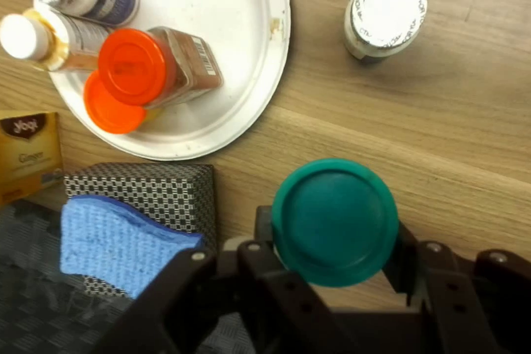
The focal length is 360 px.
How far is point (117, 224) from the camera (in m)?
0.274
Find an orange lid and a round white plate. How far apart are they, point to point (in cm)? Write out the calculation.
Orange lid: at (117, 117), depth ~ 28.1 cm
Round white plate: at (244, 26), depth ~ 29.3 cm
Difference across the image ~ 12.4 cm
Depth difference = 29.3 - 28.1 = 1.2 cm
Total distance = sqrt(difference across the image**2 + depth difference**2) = sqrt(12.4**2 + 1.2**2) = 12.5 cm
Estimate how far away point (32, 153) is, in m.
0.323
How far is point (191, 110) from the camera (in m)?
0.321
